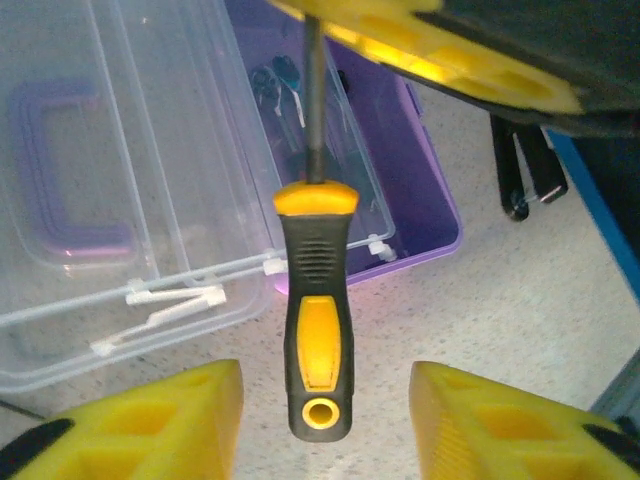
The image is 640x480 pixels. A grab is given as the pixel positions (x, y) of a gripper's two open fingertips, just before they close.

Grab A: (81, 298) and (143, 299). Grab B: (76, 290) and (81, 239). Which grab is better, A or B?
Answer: A

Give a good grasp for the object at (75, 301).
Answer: [[109, 321], [110, 269]]

